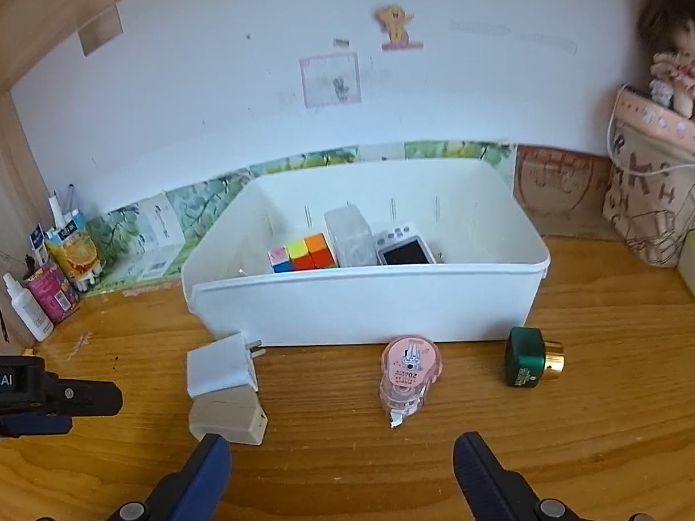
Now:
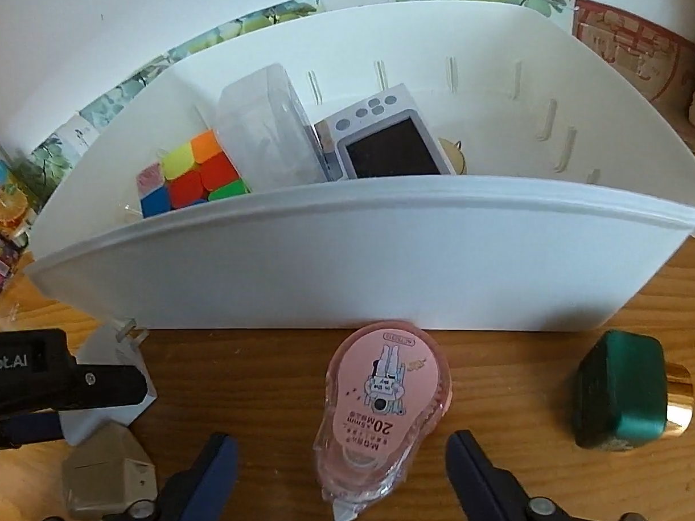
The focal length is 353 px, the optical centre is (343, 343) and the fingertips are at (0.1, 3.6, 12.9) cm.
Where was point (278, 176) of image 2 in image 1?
[355, 264]
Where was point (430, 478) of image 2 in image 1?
[435, 405]
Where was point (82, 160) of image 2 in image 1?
[213, 231]
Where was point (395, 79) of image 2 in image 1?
[403, 211]
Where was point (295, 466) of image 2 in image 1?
[363, 407]
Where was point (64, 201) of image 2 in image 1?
[206, 253]
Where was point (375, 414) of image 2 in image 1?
[408, 370]
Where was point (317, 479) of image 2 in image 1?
[381, 405]
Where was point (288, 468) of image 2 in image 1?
[359, 408]
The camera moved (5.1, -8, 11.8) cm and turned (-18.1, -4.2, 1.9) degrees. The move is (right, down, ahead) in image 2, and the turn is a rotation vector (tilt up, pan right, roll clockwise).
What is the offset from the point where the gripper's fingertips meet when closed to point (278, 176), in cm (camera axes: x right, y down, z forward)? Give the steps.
Same point in image 1: (355, 264)
Lens distortion: too large to triangulate
Depth by eye ~ 11.9 cm
Right of the camera ~ -2.4 cm
Down from the camera ~ -6.2 cm
Offset = (right, down, depth) - fingertips = (-2.4, -6.2, 11.9) - (0.1, 3.6, 12.9) = (-2.5, -9.8, -1.0) cm
Between the fingers? no
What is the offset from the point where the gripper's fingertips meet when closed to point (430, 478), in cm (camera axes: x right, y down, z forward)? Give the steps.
Same point in image 1: (435, 405)
Lens distortion: small
Corrected for the turn = (435, 405) rotated by (18.1, 4.2, -1.9) degrees = (463, 289)
Shift in y = 289 - 478 = -189 px
Pixels from centre = 289 - 343 = -54 px
Depth = (focal length * move down - pixels from centre * move ahead) / shift = (353 * (-8) - (-54) * 11.8) / (-189) = (-2824 - (-637.2)) / (-189) = -2186.8 / (-189) = 11.6 cm
Right of the camera ~ 3.1 cm
Down from the camera ~ 4.7 cm
Offset = (right, down, depth) - fingertips = (3.1, 4.7, 11.6) - (0.1, 3.6, 12.9) = (3.0, 1.1, -1.3) cm
Between the fingers? maybe
